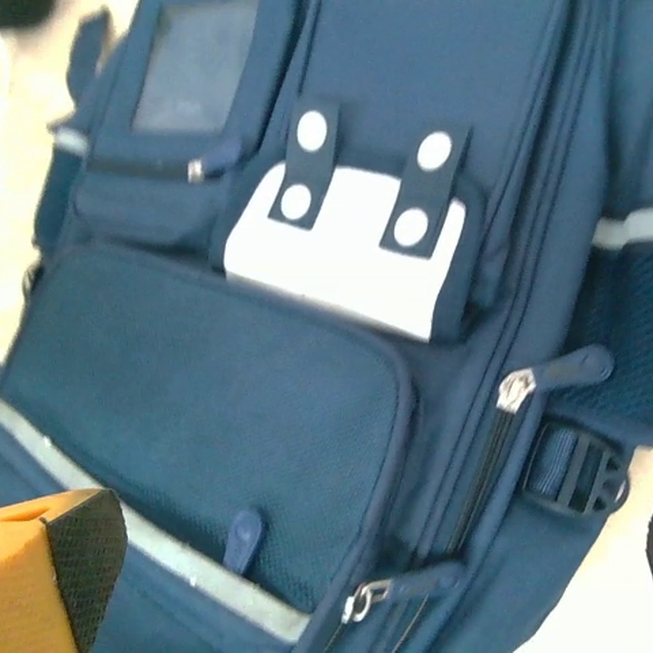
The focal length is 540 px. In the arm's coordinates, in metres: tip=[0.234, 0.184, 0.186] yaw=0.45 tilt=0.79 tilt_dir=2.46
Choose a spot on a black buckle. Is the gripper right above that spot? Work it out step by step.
Black buckle: at (577, 470)
Going straight down, the gripper lands at: (509, 481)
Error right in the picture ≈ 0.024 m
Error up in the picture ≈ 0.004 m
Picture right, in the arm's axes = (cos(yaw), sin(yaw)) = (cos(0.45), sin(0.45)) = (0.900, 0.435)
Picture up, in the arm's axes = (-sin(yaw), cos(yaw)) = (-0.435, 0.900)
Move = error right × picture right + error up × picture up = 0.024 × (0.900, 0.435) + 0.004 × (-0.435, 0.900) = (0.020, 0.014) m
Goal = tip + move = (0.234, 0.184) + (0.020, 0.014) = (0.254, 0.198) m
Length of the move = √(0.020² + 0.014²) = 0.024 m
Lined up (within 0.02 m)? 0.024 ≥ 0.02, so no
